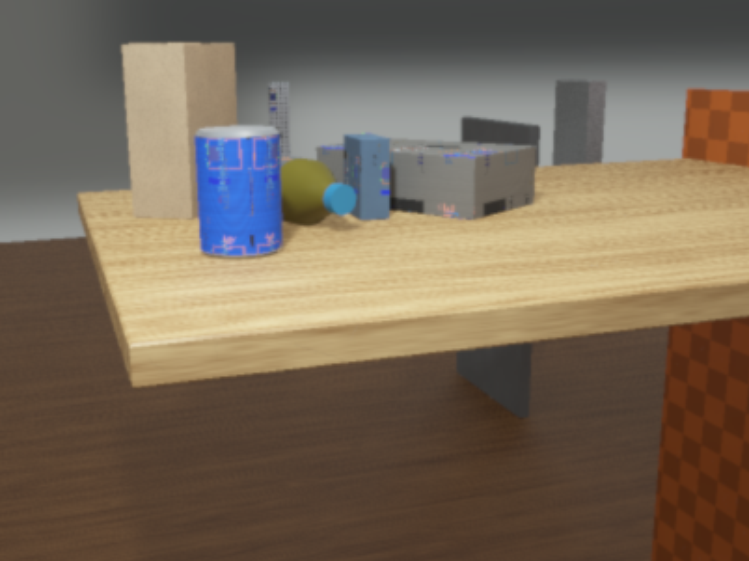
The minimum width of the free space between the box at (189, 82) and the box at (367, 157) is 148 millimeters.
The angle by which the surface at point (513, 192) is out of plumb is 0 deg.
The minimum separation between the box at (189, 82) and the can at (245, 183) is 150 millimeters.
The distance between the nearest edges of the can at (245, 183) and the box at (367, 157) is 150 millimeters.
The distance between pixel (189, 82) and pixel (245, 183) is 245 millimeters.
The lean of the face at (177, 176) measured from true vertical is 0 deg.
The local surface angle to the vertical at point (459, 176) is 0 deg.
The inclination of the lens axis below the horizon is 14 deg.
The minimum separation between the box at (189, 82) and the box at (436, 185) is 98 millimeters.
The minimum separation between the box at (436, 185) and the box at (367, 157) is 7 millimeters.
